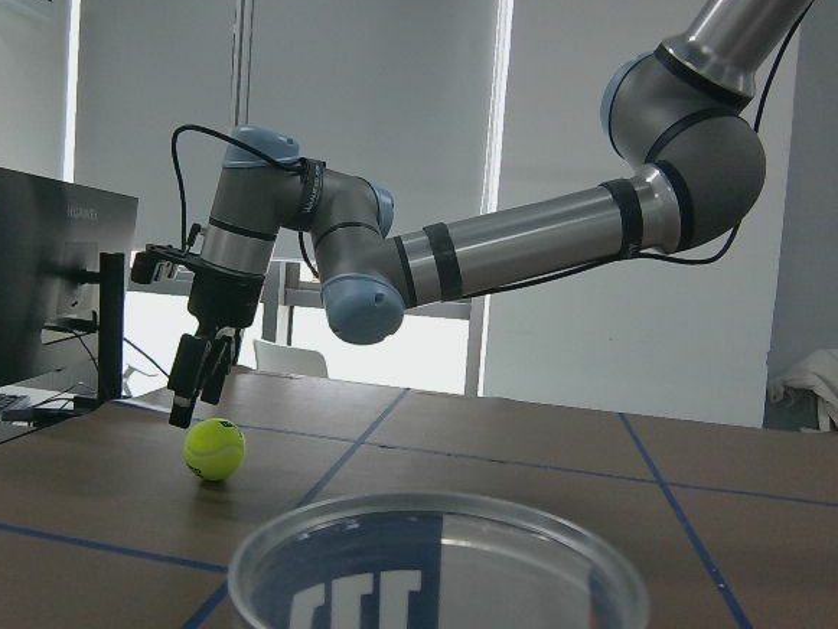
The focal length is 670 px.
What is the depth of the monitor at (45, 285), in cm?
106.6
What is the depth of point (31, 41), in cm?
260.2
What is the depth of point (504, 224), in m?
0.64
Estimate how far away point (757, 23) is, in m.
0.61
